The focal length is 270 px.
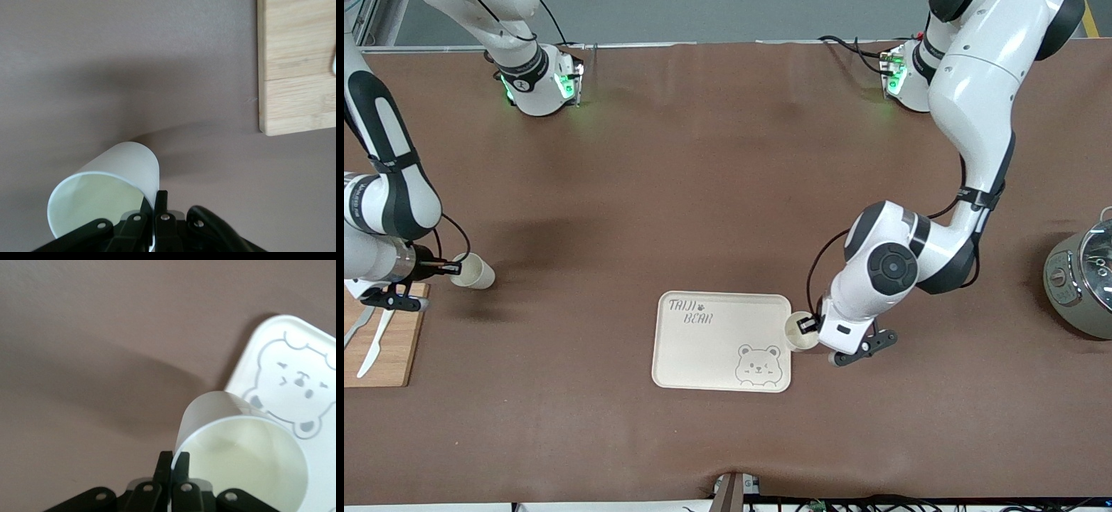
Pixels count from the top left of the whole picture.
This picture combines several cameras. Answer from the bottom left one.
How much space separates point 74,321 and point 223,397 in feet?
0.481

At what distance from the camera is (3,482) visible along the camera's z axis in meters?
0.275

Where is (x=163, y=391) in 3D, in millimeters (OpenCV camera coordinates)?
(-4, 5, 260)

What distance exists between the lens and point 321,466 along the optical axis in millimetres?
281

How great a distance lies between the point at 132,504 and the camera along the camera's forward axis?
0.362 feet

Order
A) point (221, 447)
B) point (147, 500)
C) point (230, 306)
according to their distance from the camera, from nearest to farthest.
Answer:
1. point (147, 500)
2. point (221, 447)
3. point (230, 306)

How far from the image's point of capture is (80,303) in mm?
240

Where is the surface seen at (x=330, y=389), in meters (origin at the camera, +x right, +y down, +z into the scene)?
(0.166, 0.004, 0.262)

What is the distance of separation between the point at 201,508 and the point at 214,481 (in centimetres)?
9.4

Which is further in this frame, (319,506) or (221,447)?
(319,506)

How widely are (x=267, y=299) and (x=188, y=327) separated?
0.080m

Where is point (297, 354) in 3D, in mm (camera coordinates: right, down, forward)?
(126, -31, 251)

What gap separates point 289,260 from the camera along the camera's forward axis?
237 millimetres

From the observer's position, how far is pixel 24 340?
0.806 feet

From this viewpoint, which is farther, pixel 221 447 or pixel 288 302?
pixel 288 302

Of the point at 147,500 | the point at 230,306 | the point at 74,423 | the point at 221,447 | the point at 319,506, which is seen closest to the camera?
the point at 147,500

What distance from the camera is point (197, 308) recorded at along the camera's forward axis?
9.60 inches

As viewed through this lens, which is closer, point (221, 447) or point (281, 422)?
point (221, 447)

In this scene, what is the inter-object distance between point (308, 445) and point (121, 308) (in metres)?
0.234

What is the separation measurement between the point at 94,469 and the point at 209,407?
15.8 cm

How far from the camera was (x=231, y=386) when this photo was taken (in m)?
0.256

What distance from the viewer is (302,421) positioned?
0.268 meters

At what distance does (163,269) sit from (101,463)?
0.193 metres
